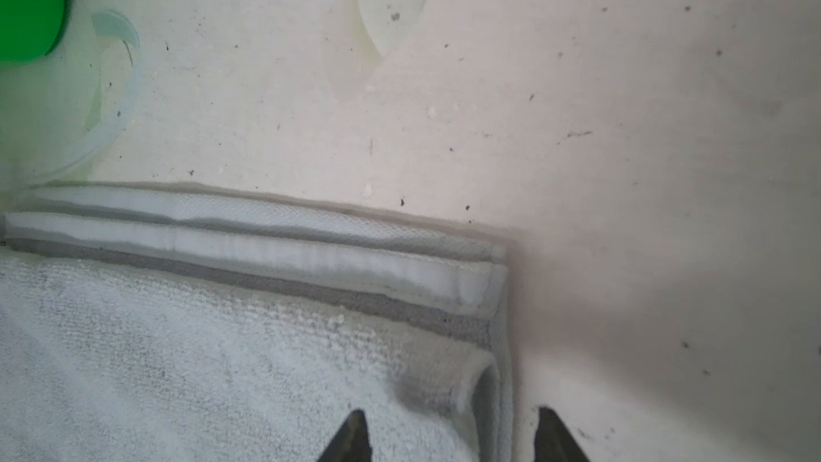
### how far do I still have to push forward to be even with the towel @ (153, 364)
6.1 cm.

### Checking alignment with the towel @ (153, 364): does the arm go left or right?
Left.

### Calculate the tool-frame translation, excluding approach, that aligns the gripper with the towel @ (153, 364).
Left 12.9 cm / down 4.3 cm.

